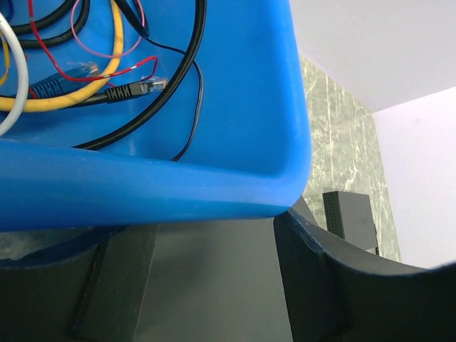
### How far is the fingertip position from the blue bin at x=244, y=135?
Around 4.2 cm.

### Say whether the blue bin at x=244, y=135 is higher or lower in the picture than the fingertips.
Higher.

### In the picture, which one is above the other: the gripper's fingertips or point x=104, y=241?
The gripper's fingertips.

